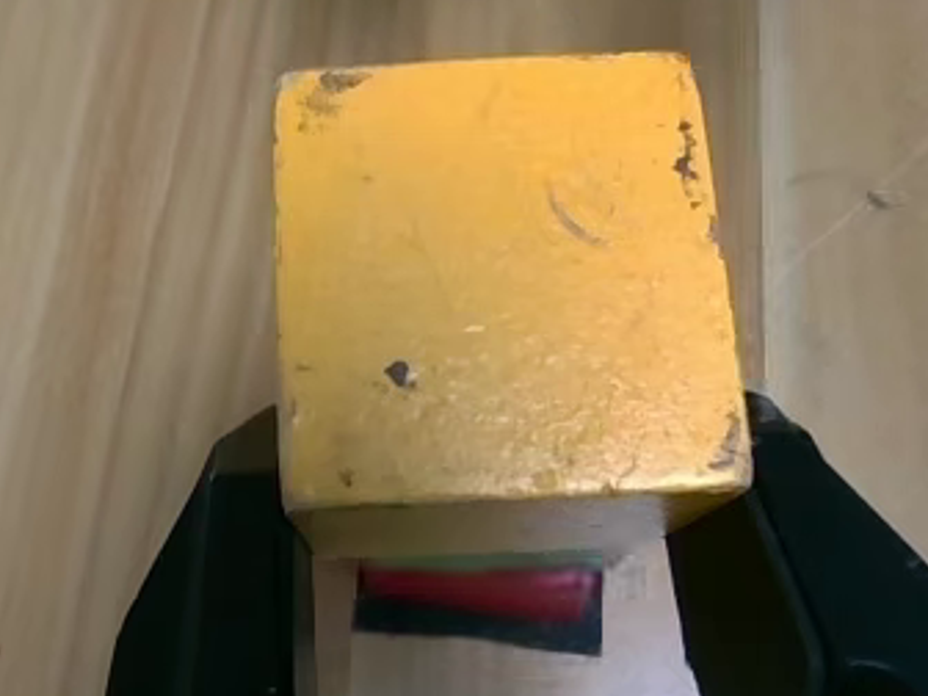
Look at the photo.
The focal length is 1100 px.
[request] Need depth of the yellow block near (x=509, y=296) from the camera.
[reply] 98 mm.
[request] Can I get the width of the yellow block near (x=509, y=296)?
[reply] 41 mm.
